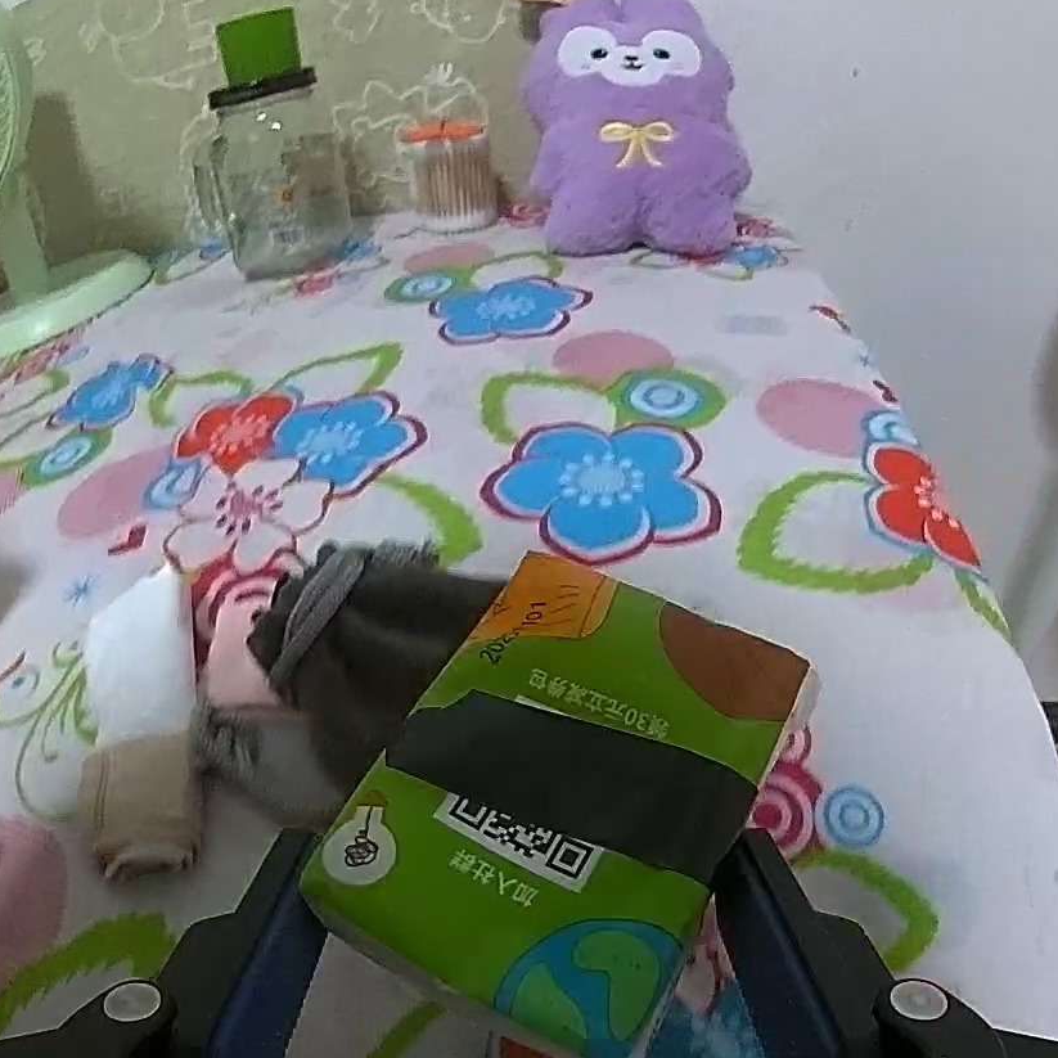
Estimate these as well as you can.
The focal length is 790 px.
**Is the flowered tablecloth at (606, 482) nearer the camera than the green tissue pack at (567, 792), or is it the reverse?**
the green tissue pack

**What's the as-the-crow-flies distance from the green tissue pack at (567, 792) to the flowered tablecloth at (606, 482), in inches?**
~6.9in

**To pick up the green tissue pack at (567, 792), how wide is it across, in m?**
~0.049m

